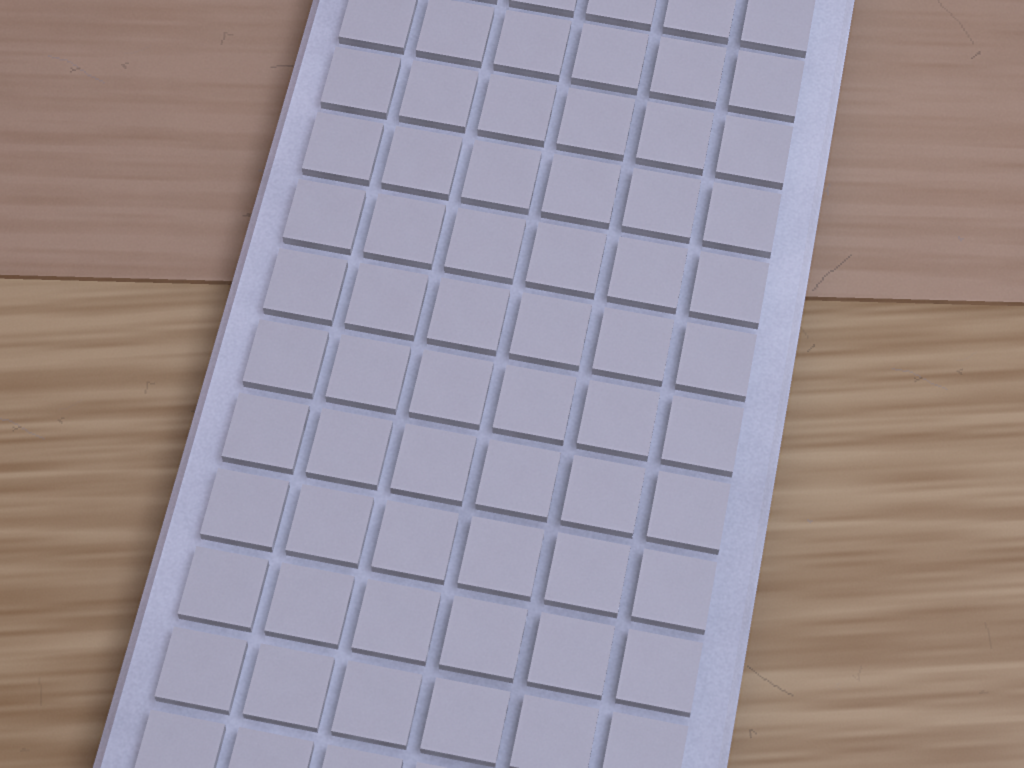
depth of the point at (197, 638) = 533 millimeters
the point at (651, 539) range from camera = 547 millimeters
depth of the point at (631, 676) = 531 millimeters
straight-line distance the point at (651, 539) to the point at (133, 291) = 140 millimeters
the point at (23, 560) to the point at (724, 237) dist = 175 millimeters
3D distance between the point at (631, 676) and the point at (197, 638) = 92 millimeters
